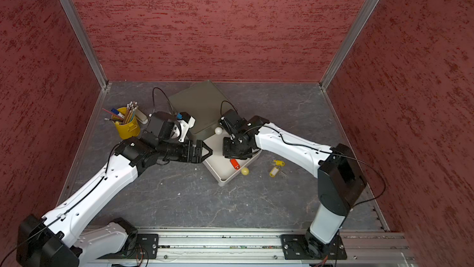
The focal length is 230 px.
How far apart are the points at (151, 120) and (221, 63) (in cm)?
67.8
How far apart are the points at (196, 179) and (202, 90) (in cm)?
34.9
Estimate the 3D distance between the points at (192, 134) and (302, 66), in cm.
74.7
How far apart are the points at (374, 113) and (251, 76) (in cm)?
55.8
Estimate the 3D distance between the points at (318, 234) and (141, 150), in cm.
53.4
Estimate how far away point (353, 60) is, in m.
1.046
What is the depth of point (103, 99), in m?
1.188
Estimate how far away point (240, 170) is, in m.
0.811
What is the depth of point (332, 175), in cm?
45.6
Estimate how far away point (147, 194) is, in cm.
86.5
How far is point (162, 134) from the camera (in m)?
0.592
